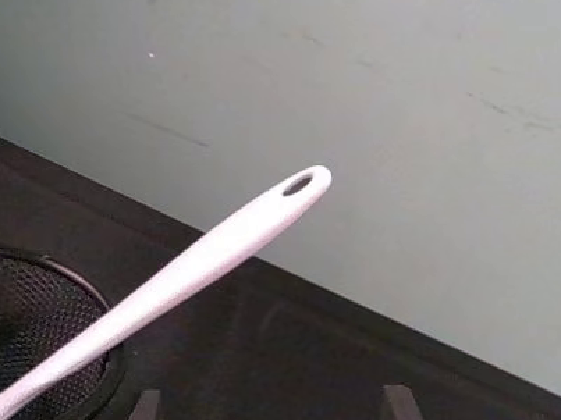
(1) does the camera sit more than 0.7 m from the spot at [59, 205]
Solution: No.
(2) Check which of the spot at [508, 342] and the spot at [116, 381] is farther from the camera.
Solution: The spot at [508, 342].
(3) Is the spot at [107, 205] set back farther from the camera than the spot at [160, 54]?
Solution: No.
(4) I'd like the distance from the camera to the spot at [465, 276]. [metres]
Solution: 0.738 m.
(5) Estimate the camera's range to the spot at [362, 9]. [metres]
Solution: 0.644 m.
